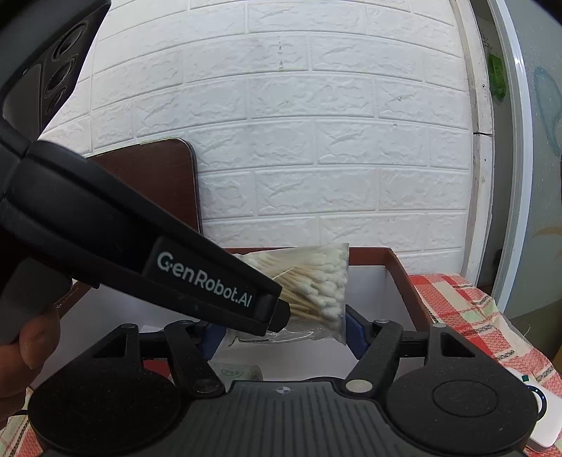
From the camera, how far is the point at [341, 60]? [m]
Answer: Approximately 0.31 meters
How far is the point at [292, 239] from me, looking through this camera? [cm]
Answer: Approximately 41 centimeters
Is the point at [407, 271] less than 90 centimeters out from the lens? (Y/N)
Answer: Y
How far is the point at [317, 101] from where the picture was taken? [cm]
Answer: Approximately 34 centimeters
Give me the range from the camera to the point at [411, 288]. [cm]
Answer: Approximately 16 centimeters
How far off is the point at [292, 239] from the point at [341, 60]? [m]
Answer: Approximately 0.30 meters
